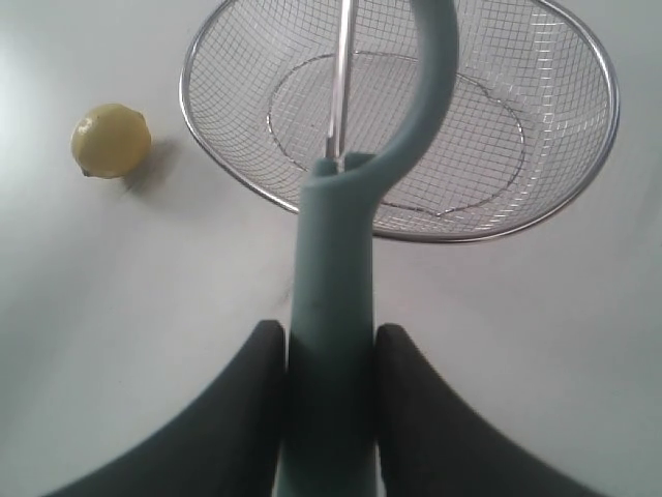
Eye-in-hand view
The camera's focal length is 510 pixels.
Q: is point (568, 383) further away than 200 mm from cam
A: yes
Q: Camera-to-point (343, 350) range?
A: around 103 mm
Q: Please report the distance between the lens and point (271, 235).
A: around 401 mm
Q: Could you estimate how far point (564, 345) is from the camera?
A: around 322 mm
